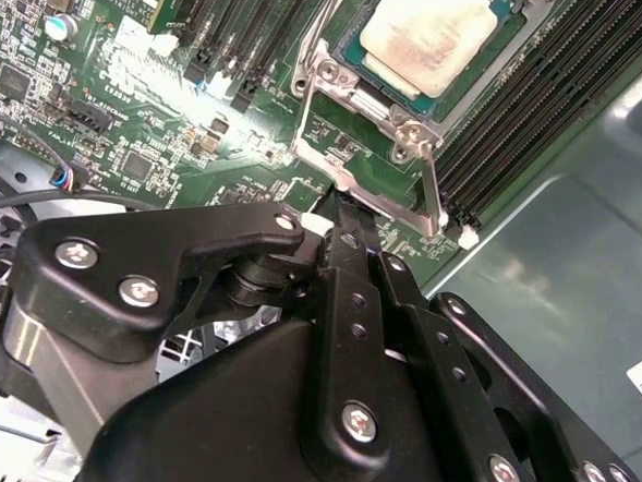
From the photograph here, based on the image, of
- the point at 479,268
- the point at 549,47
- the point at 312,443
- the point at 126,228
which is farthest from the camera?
the point at 479,268

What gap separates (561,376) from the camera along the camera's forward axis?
0.515 ft

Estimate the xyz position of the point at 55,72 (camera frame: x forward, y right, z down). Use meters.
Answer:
(0.177, -0.111, -0.071)

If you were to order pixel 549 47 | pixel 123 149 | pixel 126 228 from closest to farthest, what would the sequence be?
pixel 126 228 < pixel 549 47 < pixel 123 149

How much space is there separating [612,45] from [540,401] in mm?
160

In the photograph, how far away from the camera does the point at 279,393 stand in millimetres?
69

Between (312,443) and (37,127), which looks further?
(37,127)

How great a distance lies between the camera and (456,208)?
0.209m

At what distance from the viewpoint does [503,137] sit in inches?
7.84

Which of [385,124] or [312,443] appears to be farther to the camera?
[385,124]

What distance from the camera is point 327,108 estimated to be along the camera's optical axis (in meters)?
0.190

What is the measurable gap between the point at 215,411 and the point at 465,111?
6.80 inches

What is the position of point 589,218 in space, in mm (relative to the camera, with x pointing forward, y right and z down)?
(178, 111, -9)

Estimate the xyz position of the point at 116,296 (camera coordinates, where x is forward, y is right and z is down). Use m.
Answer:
(0.066, -0.031, 0.008)

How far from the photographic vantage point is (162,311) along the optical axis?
6.9cm

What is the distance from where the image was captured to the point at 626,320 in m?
0.147

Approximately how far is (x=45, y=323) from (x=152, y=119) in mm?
144

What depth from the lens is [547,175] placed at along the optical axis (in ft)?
0.682

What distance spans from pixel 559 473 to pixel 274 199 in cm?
16.3

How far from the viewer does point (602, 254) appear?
166mm

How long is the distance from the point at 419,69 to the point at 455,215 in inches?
2.76

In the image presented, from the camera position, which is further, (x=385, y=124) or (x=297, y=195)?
(x=297, y=195)

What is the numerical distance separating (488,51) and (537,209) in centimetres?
7.7
